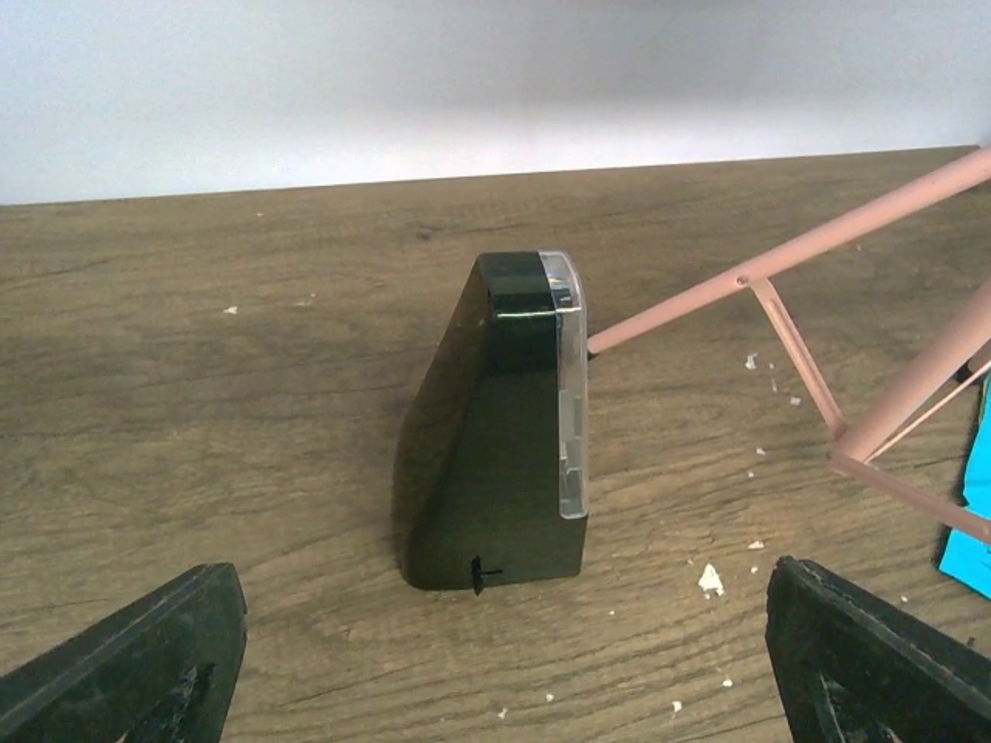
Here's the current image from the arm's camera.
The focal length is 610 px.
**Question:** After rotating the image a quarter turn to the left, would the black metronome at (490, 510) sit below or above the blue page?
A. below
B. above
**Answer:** A. below

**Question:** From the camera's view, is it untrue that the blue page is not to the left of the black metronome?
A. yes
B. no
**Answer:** B. no

